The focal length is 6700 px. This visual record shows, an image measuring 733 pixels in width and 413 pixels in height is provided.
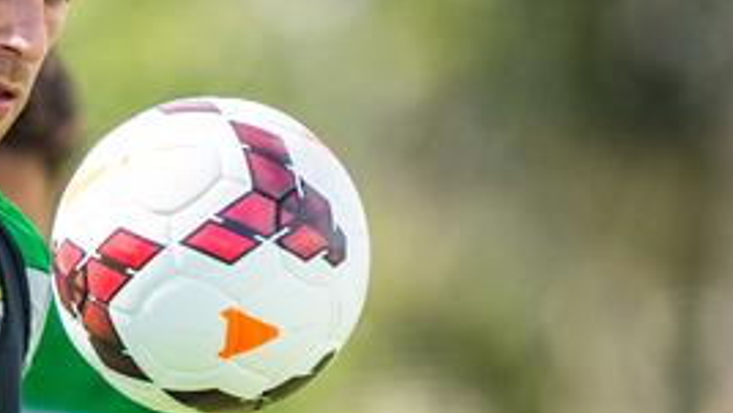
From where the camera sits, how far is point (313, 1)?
5705 centimetres

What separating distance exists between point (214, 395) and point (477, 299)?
48135mm

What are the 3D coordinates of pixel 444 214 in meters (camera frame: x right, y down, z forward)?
(0.66, 0.07, 56.74)

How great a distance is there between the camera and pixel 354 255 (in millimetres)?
10509

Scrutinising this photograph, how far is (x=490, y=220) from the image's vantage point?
56.8m

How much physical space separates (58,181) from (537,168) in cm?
4293

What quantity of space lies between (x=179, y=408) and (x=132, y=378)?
113mm

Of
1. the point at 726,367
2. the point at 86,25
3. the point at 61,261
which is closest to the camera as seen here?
the point at 61,261

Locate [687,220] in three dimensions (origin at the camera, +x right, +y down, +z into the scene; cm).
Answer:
(278, 12, 5797)

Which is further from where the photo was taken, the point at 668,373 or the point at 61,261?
the point at 668,373

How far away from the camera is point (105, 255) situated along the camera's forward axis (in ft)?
34.2

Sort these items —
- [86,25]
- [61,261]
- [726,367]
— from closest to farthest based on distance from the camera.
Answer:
1. [61,261]
2. [86,25]
3. [726,367]

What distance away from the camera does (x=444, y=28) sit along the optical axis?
5629 centimetres

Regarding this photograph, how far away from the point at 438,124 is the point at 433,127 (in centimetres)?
6

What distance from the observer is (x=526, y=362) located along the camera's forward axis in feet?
195

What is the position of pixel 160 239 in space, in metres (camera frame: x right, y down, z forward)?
(-0.32, 0.05, 10.42)

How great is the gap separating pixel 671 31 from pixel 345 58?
3378 mm

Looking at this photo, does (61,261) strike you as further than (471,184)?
No

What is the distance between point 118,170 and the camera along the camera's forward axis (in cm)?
1066

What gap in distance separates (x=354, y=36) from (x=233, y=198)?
4600 centimetres

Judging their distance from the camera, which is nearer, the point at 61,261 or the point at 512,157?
the point at 61,261

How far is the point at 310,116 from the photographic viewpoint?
176 ft

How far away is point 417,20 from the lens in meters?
56.3
